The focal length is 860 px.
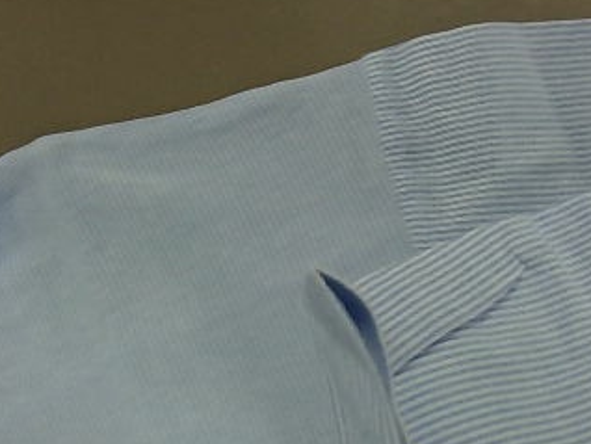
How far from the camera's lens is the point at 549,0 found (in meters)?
0.306

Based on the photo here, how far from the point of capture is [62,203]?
348mm

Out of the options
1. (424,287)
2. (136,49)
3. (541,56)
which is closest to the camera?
(424,287)

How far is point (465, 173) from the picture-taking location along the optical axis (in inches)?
11.95

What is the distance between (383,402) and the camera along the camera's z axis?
19.4cm

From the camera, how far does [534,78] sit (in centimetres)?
30.3

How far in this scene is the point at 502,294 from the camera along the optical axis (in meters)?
0.271

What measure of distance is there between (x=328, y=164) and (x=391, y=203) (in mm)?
28

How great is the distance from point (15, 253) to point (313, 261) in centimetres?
12.7

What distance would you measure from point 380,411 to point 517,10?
175 millimetres

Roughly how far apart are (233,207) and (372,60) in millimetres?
75

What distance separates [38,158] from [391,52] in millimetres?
149

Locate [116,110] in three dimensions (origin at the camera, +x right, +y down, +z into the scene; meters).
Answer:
(-0.073, -0.045, 0.352)

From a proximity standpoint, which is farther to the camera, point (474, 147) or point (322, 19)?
point (322, 19)

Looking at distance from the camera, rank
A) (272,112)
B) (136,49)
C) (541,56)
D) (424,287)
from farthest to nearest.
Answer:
1. (136,49)
2. (272,112)
3. (541,56)
4. (424,287)

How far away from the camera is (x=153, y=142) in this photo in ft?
1.124

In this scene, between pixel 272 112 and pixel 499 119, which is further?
pixel 272 112

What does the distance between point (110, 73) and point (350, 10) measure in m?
0.102

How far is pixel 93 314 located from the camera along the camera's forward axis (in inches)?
13.25

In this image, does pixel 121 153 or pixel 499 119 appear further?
pixel 121 153

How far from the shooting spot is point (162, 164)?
0.340 metres

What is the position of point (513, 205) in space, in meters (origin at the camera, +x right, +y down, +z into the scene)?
(0.075, -0.006, 0.298)

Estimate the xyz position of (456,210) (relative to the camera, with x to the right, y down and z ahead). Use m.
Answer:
(0.056, -0.004, 0.301)
